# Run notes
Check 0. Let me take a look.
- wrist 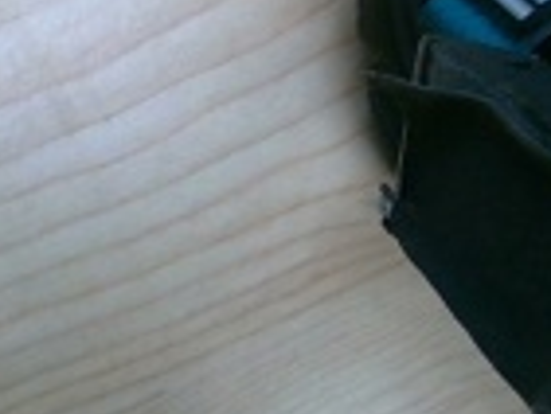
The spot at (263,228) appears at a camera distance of 0.182 m.
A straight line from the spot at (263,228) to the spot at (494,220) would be 0.091 m long.
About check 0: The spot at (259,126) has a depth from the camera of 0.189 m.
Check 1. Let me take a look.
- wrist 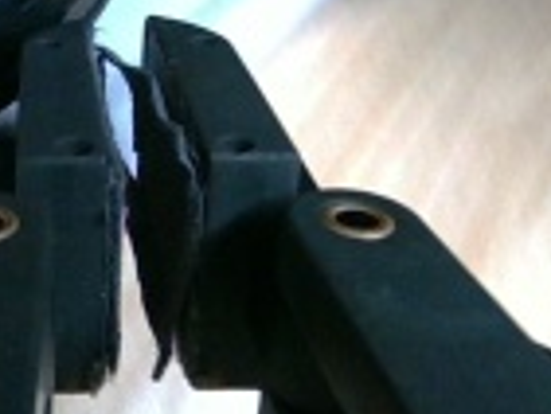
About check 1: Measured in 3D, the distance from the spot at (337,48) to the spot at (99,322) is 0.087 m.
